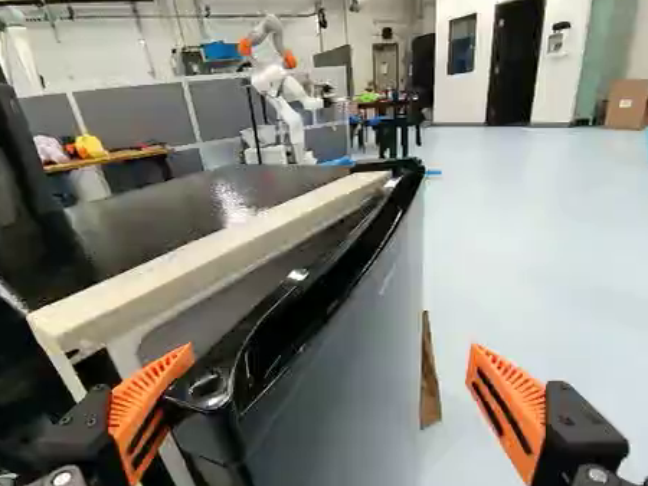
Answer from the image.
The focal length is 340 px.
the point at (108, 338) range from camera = 0.21 m
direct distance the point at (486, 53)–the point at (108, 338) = 8.22 m
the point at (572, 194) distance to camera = 2.81 m
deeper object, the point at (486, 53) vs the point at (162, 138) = the point at (486, 53)
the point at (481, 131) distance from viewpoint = 6.82 m
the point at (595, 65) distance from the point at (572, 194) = 4.28 m
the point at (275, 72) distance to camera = 2.69 m
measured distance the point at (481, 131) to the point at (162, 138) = 5.97 m
